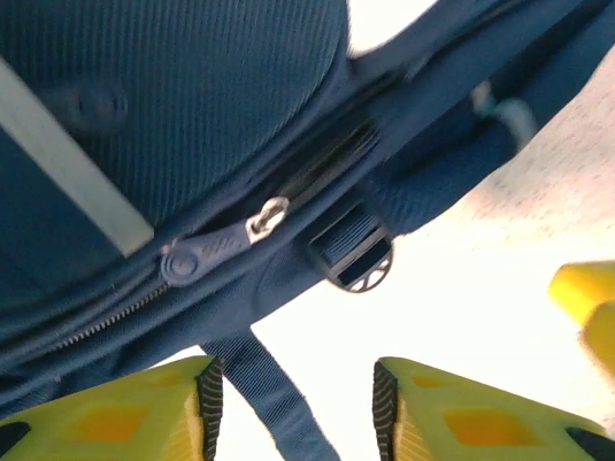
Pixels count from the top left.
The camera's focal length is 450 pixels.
Q: Looking at this photo, what's the depth of the strap at (273, 398)?
A: Approx. 0.215 meters
Q: Depth estimate for the buckle at (358, 260), please.
A: Approx. 0.176 meters
Q: For this photo, is pixel (345, 308) or pixel (397, 83) closer to the camera?
A: Pixel (397, 83)
Q: Pixel (171, 346) closer than 0.089 meters to the lens?
A: No
Q: From the camera's point of view, is pixel (393, 85) more than 0.13 meters away?
A: Yes
Q: Compare the depth of pixel (100, 291) and pixel (507, 389). Which is farther?
A: Pixel (507, 389)
